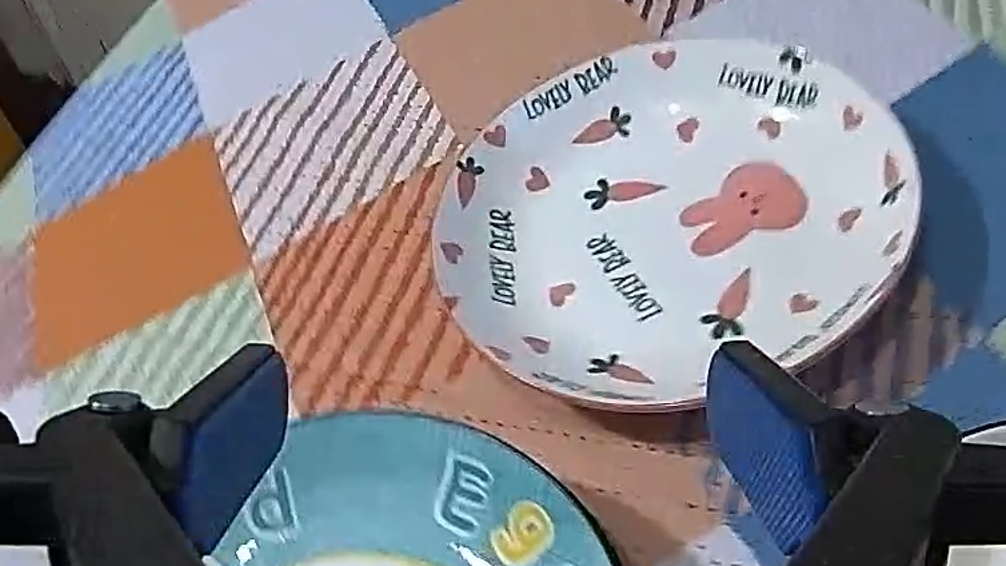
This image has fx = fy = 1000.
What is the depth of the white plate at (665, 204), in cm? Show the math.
Actual size ≈ 19.8 cm
Edges: (449, 306), (904, 133)
Apparent size = sqrt((904 - 449)^2 + (306 - 133)^2) = 487 px
Depth = focal length * actual size / apparent size = 1000 * 19.8 / 487 = 40.7 cm
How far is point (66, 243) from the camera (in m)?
0.533
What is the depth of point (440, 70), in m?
0.556
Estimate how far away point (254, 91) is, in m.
0.591
